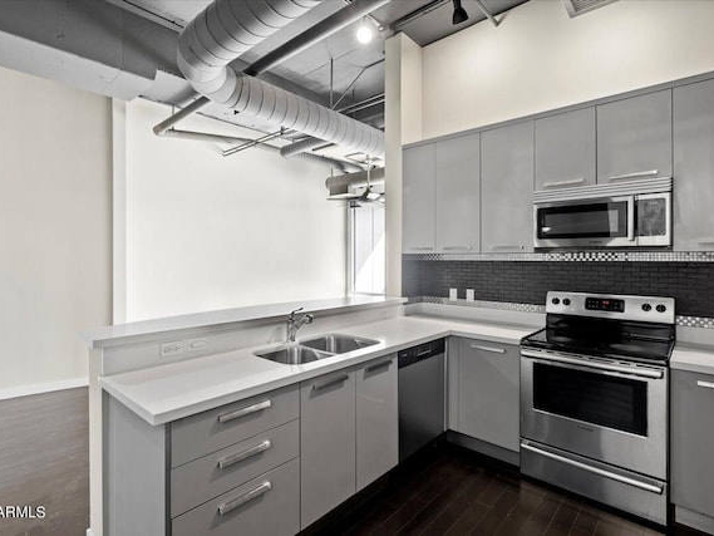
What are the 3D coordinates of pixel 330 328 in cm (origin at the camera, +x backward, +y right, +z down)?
(-274, -19, 43)

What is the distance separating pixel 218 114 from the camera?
13.7ft

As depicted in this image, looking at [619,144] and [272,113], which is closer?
[619,144]

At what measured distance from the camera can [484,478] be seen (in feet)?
8.25

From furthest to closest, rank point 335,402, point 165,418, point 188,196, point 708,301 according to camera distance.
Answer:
point 188,196, point 708,301, point 335,402, point 165,418

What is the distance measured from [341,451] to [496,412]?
1.22 metres

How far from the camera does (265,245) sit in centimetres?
622

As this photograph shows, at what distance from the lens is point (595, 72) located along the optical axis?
9.23 feet

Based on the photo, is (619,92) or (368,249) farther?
(368,249)

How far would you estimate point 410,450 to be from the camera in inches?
99.3

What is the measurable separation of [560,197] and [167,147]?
467 centimetres

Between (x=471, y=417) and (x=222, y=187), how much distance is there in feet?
15.2

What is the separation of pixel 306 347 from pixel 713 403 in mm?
2149

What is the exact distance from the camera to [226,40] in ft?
7.48

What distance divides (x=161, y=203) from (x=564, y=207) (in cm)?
463

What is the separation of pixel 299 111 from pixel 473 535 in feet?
11.3

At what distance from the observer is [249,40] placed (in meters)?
2.27

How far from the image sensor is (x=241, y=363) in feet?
6.32

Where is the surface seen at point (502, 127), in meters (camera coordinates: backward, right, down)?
(-2.93, 1.11, -1.08)

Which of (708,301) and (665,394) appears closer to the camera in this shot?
(665,394)

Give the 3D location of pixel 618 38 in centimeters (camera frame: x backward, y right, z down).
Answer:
(-271, 185, -162)

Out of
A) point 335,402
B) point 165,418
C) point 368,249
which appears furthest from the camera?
point 368,249

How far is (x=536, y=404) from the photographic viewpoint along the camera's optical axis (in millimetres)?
2416
